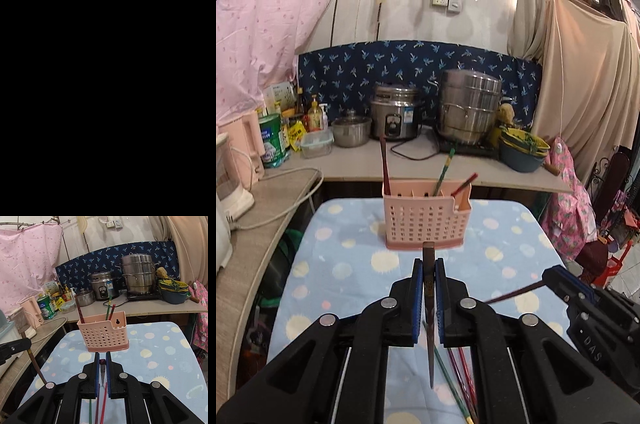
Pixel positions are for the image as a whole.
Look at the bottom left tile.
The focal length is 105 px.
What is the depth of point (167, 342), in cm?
38.9
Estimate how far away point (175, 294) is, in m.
0.558
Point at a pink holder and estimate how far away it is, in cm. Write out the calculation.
Location: (104, 332)
Opposite edges: (82, 336), (126, 329)
Size in pixels = √((126 - 82)² + (336 - 329)²) = 45 px
True size ≈ 18.2 cm
Distance from the camera = focal length · true size / size in pixels = 105 · 18.2 / 45 = 42.5 cm
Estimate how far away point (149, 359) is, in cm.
34.8
